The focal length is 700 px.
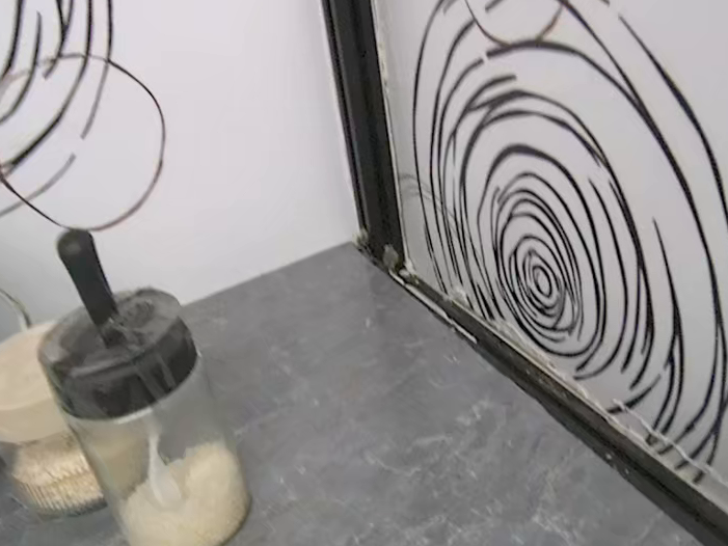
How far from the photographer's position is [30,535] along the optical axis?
36.0 centimetres

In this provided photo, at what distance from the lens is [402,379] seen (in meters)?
0.42

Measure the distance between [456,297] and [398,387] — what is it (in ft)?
0.59

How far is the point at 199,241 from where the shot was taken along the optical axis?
0.59 meters

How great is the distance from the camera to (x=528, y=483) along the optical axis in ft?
1.07

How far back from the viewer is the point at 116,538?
347 mm

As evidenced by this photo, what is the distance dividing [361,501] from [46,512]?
0.17 m

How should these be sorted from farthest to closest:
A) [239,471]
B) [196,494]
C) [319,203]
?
[319,203], [239,471], [196,494]

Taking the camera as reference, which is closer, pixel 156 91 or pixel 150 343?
pixel 150 343

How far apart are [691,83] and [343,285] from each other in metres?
0.29

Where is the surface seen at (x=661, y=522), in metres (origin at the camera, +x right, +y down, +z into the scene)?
(0.131, 0.103, 0.293)

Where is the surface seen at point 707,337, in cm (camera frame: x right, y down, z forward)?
(16.6, 3.1, 33.2)

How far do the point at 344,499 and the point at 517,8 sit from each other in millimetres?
265

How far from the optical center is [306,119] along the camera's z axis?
0.60 m

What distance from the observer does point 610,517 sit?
0.987 feet

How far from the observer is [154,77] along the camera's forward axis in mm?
545

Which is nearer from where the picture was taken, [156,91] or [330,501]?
[330,501]

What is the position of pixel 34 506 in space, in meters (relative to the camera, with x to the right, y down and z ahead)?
(-0.178, 0.119, 0.365)

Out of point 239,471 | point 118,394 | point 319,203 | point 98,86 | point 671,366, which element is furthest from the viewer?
point 319,203

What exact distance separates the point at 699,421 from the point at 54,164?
0.46m

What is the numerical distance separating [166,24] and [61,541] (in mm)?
349

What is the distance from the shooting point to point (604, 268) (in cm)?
39.1

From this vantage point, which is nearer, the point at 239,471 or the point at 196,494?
the point at 196,494
